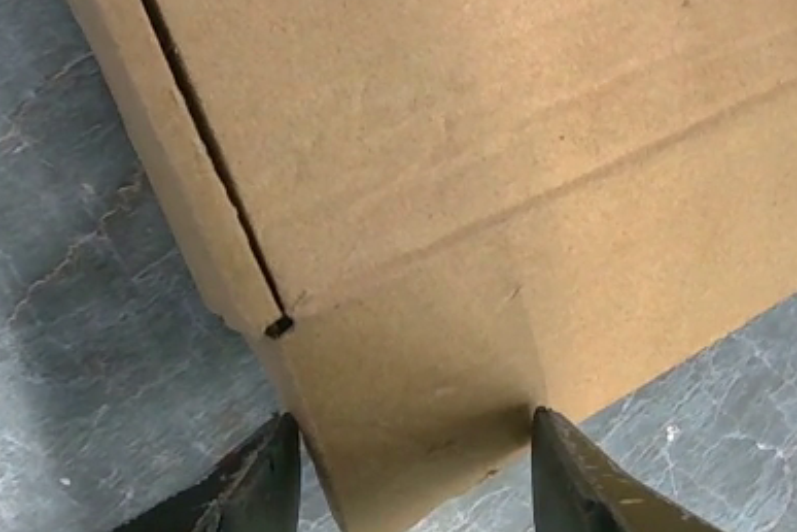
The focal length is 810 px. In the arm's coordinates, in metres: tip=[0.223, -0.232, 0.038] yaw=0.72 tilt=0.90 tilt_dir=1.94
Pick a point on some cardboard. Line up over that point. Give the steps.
Cardboard: at (503, 114)
Going straight down, the gripper lands at: (413, 437)
Gap right in the picture ≈ 0.006 m
Gap up in the picture ≈ 0.055 m
Picture right, in the arm's axes = (cos(yaw), sin(yaw)) = (cos(0.72), sin(0.72)) = (0.752, 0.659)
Picture up, in the arm's axes = (-sin(yaw), cos(yaw)) = (-0.659, 0.752)
Move = gap right × picture right + gap up × picture up = 0.006 × (0.752, 0.659) + 0.055 × (-0.659, 0.752) = (-0.032, 0.045) m
New position = tip + move = (0.223, -0.232) + (-0.032, 0.045) = (0.191, -0.187) m
Distance to move = √((-0.032)² + 0.045²) = 0.055 m
Lined up to begin with (within 0.02 m)? 0.055 ≥ 0.02, so no
